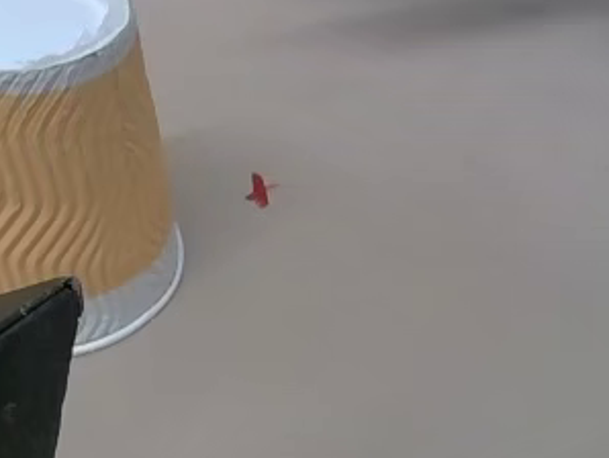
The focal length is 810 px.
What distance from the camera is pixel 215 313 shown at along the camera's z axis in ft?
0.758

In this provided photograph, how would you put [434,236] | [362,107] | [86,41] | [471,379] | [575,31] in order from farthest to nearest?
[575,31], [362,107], [434,236], [471,379], [86,41]

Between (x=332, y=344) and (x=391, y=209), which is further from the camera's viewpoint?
(x=391, y=209)

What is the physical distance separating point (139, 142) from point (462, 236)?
11.1 cm

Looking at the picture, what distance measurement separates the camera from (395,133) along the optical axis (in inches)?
11.59

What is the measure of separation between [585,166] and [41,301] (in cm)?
24.3

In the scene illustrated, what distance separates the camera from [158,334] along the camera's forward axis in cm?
22.4

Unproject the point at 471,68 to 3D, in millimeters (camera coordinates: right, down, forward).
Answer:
(67, -64, 329)

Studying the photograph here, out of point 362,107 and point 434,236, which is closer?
point 434,236

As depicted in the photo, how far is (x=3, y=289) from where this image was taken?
0.646 feet

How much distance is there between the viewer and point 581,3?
375 millimetres

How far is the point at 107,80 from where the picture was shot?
18.5 centimetres

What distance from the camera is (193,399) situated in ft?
0.690

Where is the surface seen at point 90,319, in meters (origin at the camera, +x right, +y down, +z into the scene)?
(-0.057, 0.024, 0.215)

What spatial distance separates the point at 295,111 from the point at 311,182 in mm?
38

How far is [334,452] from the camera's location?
0.202 meters

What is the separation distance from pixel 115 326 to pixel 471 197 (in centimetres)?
12.6

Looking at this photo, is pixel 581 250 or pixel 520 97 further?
pixel 520 97

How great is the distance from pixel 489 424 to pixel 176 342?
0.086 meters

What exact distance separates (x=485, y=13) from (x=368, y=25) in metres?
0.055

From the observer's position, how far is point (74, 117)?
0.591 feet

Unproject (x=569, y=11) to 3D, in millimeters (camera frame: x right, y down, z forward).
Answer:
(118, -97, 368)

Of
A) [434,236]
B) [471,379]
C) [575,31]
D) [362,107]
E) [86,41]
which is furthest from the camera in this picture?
[575,31]
